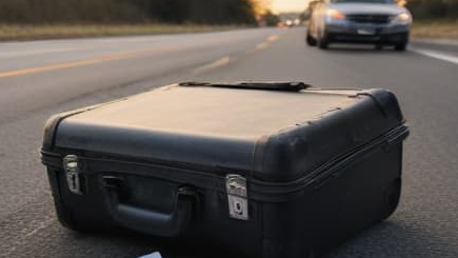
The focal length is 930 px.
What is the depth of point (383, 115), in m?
1.47
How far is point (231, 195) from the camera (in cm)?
127.6
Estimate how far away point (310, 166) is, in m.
1.27
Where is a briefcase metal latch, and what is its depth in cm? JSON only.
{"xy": [237, 196], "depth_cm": 127.0}
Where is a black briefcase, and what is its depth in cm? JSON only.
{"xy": [232, 167], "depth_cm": 126.2}
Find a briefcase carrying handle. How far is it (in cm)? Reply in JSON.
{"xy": [147, 215], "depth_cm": 135.6}
